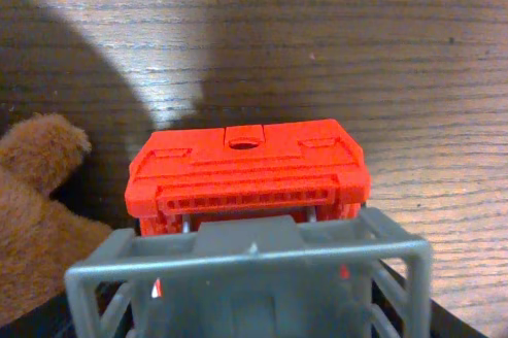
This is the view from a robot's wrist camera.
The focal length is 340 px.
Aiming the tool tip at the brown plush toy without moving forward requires 5.7 cm left and 1.9 cm up.
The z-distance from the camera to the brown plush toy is 7.8 cm.
